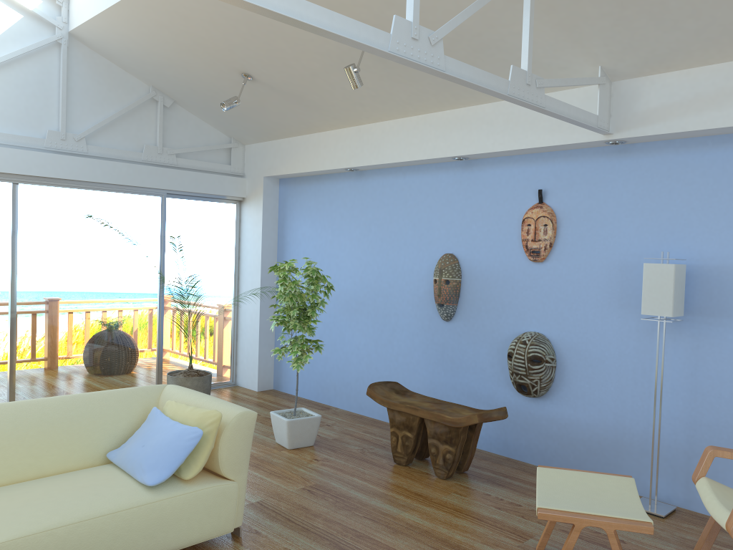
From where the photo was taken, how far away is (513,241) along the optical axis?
4606 millimetres

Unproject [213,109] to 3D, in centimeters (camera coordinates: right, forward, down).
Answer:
(-146, 605, -157)

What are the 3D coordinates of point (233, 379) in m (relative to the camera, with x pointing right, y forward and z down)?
(-1.42, 6.79, 1.11)

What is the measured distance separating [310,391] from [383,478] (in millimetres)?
2234

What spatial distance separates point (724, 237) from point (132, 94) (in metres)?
4.98

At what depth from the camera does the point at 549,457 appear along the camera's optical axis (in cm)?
440

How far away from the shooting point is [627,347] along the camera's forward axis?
402 cm

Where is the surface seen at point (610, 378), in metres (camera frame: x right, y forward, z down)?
(1.58, 4.09, 0.67)

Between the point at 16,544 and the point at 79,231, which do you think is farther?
the point at 79,231

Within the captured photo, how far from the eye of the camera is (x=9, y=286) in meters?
5.19

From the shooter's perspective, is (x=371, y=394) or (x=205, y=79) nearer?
(x=371, y=394)

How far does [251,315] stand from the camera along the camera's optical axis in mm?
6599

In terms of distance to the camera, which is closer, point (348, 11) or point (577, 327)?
point (348, 11)

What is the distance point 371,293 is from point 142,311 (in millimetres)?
2195

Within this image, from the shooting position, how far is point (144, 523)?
275cm

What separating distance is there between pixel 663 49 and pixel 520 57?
819 mm

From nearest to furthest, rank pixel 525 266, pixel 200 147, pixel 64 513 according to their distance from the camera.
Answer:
pixel 64 513 < pixel 525 266 < pixel 200 147

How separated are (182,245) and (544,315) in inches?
144

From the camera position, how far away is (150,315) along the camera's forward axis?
6062 mm

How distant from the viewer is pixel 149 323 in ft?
19.9

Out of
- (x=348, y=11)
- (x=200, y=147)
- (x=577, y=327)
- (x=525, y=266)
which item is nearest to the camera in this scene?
(x=348, y=11)

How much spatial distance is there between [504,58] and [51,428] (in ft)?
10.9

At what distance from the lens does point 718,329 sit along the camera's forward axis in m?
3.65
